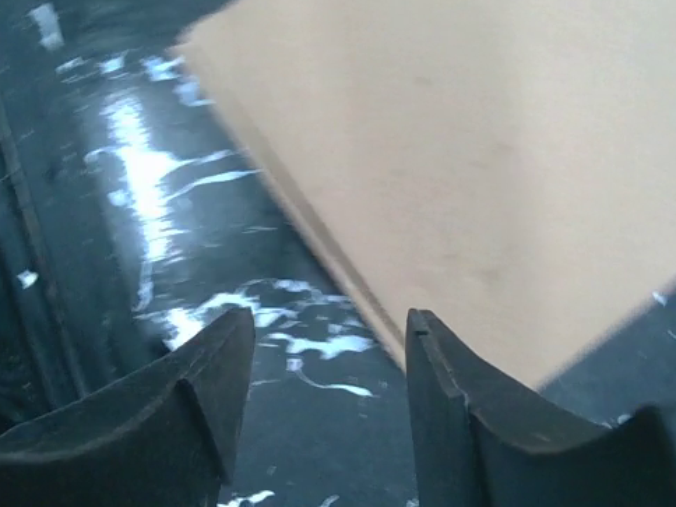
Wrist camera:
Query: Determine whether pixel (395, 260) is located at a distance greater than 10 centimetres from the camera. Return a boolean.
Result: True
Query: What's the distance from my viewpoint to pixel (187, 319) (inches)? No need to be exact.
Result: Estimated at 11 inches.
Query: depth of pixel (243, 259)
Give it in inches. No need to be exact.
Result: Its depth is about 11 inches.
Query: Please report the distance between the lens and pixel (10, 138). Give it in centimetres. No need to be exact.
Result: Pixel (10, 138) sits about 26 centimetres away.
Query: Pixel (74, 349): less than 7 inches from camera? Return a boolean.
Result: False
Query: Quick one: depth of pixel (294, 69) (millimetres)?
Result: Around 208 millimetres.
